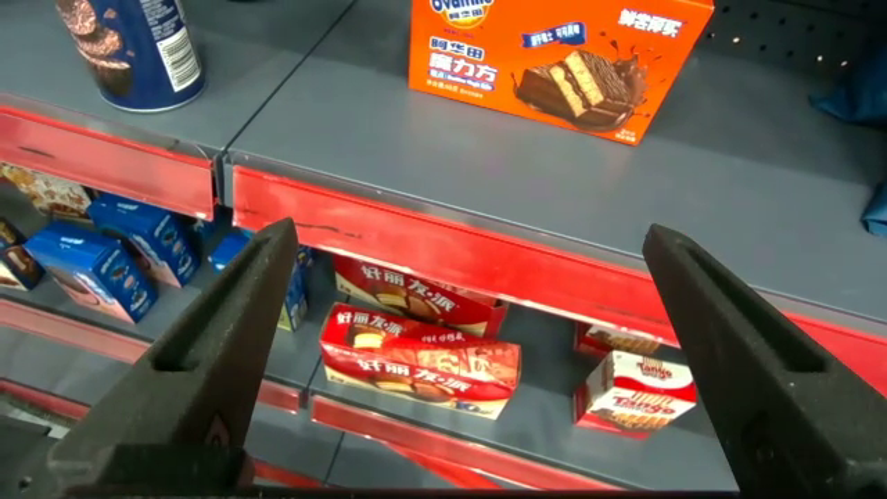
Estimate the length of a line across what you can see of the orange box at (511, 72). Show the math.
Actual size: about 17.6 cm
Opposite edges: (409, 72), (678, 72)
Apparent size = 678 - 409 = 269 px
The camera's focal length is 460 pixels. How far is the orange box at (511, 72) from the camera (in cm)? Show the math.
Distance from the camera = focal length * actual size / apparent size = 460 * 17.6 / 269 = 30.1 cm
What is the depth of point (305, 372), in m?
0.625
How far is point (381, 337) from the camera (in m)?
0.544
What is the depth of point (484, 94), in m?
0.327
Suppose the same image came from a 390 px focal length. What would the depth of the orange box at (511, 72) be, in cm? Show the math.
Distance from the camera = focal length * actual size / apparent size = 390 * 17.6 / 269 = 25.5 cm
